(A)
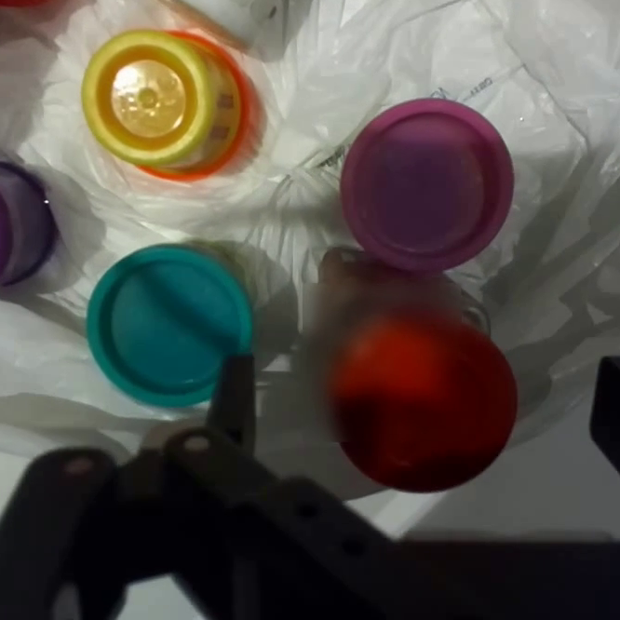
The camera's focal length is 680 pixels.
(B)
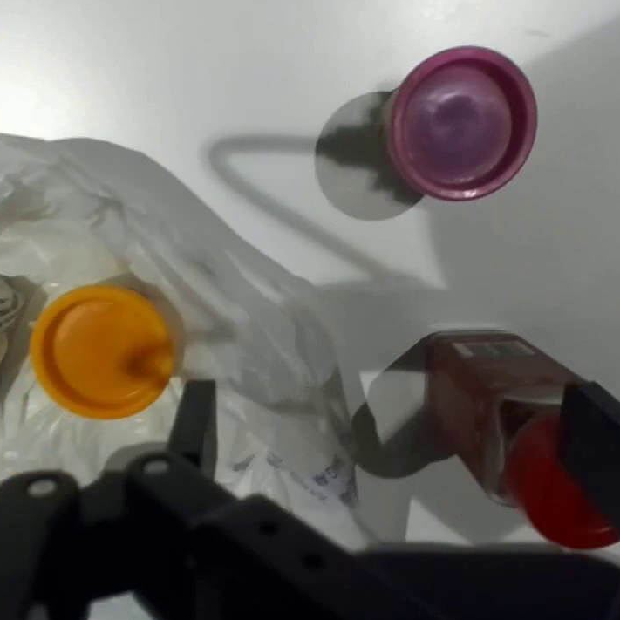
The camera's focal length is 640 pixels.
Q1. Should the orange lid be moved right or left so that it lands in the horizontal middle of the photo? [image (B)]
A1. Right.

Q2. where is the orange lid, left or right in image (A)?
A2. Right.

